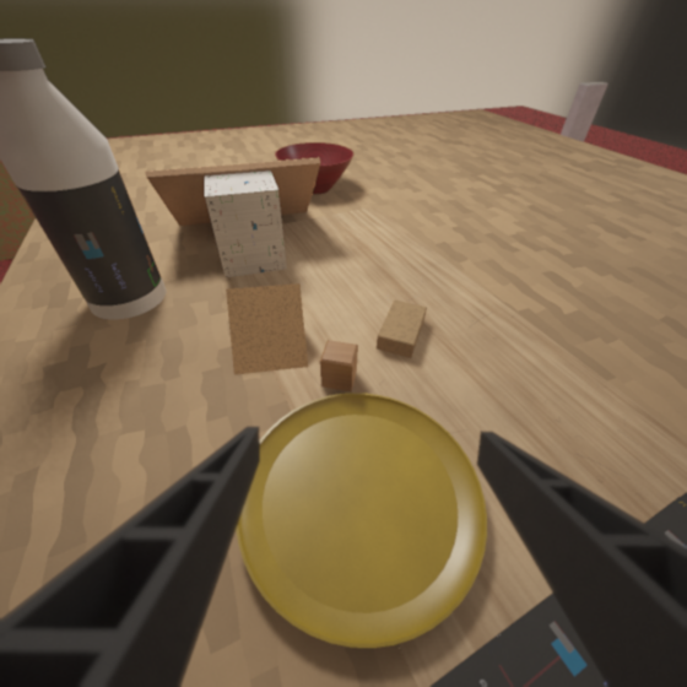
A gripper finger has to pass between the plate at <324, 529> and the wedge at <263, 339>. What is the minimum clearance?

~4.1 cm.

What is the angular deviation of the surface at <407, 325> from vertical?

~90 degrees.

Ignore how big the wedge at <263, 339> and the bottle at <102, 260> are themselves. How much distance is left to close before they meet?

~9.4 cm.

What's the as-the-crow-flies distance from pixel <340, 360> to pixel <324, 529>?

~10.3 cm.

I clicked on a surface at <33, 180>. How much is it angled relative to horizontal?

~90 degrees.

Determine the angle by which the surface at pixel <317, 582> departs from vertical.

~90 degrees.

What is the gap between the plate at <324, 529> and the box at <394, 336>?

~5.2 cm.

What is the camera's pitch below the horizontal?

~43 degrees.

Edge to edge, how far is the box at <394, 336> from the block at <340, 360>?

~2.9 cm.

